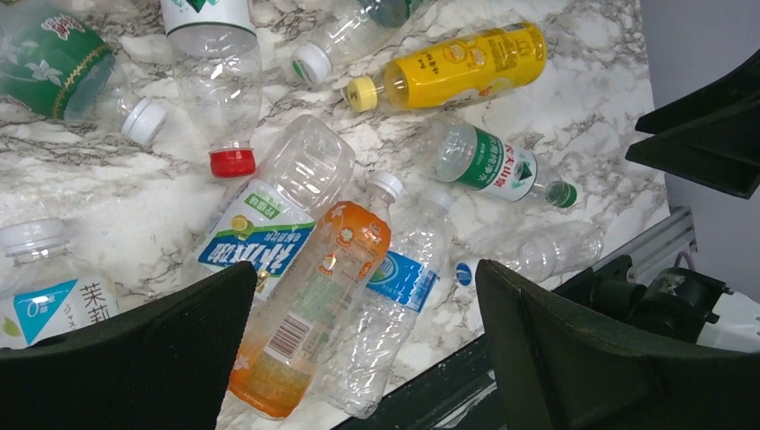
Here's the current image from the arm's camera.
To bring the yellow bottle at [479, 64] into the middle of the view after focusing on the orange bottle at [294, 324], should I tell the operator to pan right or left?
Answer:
right
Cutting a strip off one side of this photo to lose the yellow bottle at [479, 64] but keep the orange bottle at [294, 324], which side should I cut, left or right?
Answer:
right
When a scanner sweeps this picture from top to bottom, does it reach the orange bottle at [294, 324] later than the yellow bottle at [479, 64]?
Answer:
yes
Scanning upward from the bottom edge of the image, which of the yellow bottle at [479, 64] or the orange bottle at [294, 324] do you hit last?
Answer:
the yellow bottle
